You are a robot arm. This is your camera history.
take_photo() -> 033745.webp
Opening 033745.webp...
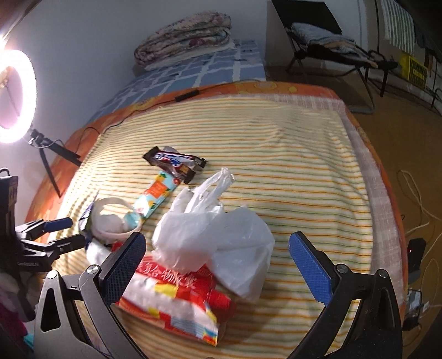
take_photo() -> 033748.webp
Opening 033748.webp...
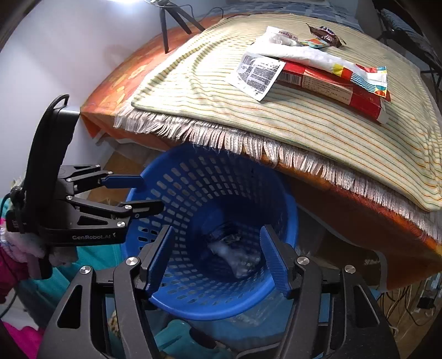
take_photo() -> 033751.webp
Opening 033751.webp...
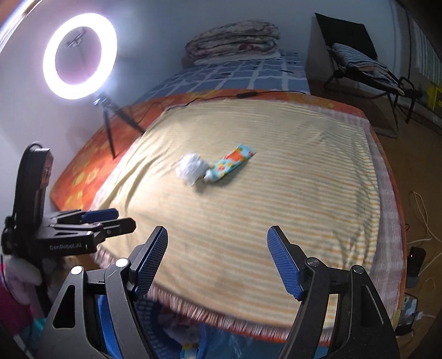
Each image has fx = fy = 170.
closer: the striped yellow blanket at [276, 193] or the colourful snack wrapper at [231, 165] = The striped yellow blanket.
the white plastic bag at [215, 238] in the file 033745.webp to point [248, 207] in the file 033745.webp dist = 68 mm.
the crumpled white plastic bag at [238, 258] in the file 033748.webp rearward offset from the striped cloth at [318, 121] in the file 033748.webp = 207 mm.
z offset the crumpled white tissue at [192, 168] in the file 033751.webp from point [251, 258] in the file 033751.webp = 79 mm.
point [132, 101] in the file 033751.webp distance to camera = 892 mm.
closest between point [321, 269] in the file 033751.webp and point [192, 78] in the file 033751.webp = Point [321, 269] in the file 033751.webp.
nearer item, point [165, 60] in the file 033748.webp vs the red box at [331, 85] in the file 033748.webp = The red box at [331, 85] in the file 033748.webp.
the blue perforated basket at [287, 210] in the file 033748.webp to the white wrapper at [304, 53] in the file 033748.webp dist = 188 mm.
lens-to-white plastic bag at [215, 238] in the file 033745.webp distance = 135 mm.
